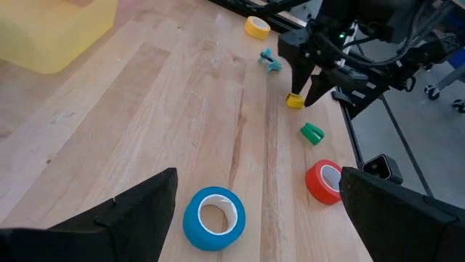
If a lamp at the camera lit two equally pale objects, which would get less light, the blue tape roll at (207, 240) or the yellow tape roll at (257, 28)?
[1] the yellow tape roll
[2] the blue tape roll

1

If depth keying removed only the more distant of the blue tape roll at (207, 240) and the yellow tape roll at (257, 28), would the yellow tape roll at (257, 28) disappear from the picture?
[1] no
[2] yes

2

